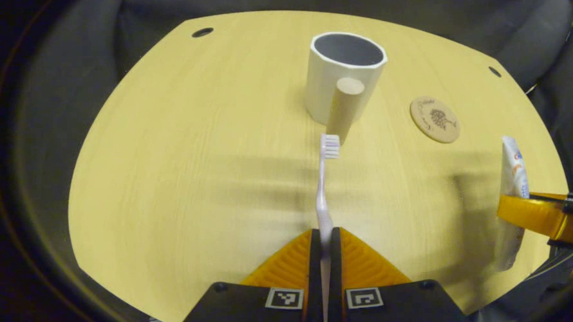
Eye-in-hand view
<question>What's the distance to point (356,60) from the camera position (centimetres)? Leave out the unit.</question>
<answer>22</answer>
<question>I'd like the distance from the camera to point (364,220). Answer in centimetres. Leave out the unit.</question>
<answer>19</answer>
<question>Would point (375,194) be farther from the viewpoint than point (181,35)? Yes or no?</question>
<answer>no</answer>
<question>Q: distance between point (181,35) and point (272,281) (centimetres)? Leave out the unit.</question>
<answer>61</answer>
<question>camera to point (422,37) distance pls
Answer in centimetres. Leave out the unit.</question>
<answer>39</answer>
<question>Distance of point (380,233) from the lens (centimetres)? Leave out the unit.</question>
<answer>18</answer>
